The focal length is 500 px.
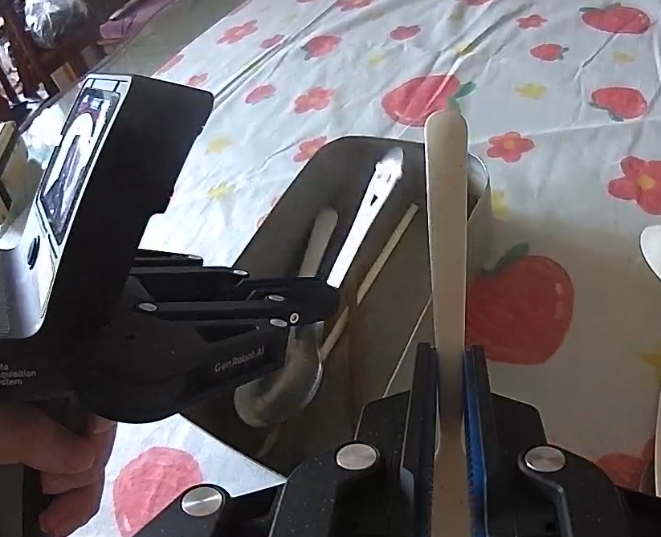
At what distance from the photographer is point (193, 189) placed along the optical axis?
0.445 meters

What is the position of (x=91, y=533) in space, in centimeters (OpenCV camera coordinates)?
(-17.1, 17.5, 27.1)

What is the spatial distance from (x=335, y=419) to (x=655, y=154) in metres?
0.289

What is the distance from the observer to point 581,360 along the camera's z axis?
238 millimetres

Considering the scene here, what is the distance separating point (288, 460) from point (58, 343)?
0.161m

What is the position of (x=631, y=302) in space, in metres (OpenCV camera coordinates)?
(0.169, 0.021, 0.244)

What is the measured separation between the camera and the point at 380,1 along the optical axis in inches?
23.06

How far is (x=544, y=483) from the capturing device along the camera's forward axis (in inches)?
2.72

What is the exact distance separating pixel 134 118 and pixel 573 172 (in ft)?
0.966

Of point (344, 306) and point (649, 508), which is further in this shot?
point (344, 306)

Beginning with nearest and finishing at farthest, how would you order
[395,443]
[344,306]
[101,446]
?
[395,443] → [101,446] → [344,306]

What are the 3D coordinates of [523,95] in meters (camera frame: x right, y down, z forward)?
(0.160, -0.149, 0.381)

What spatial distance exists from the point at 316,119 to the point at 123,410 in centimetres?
35.9

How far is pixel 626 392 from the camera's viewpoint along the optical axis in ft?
0.713

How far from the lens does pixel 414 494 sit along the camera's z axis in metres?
0.077

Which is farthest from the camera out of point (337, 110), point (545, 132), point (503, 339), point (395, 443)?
point (337, 110)

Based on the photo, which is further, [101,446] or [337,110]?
[337,110]

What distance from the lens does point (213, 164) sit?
0.459 meters

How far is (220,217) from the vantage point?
1.333ft

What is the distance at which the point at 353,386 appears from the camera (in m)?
0.276

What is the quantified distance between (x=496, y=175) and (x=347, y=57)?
10.24 inches

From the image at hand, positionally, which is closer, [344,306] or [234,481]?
[234,481]

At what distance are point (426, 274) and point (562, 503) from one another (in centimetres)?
24.3
